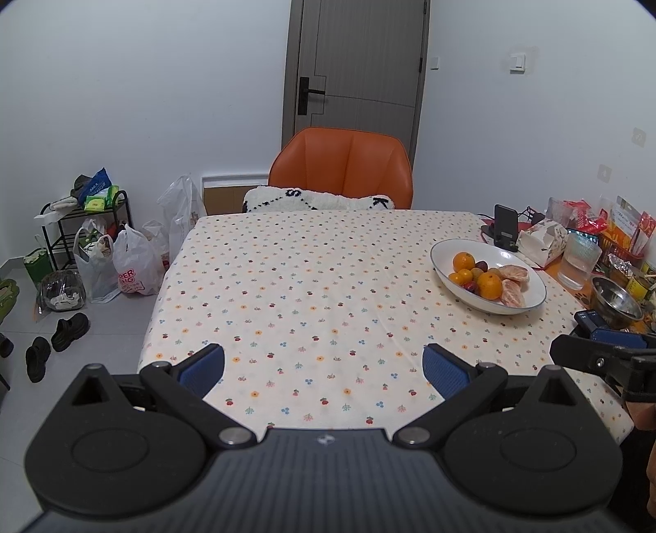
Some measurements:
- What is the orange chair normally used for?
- Sitting on.
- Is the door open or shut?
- The door is shut.
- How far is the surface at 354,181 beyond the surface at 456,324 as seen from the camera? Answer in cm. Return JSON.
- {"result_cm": 63.2}
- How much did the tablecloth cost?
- The photo can't show what the tablecloth cost.
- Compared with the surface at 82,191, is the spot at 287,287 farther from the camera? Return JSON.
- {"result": false}
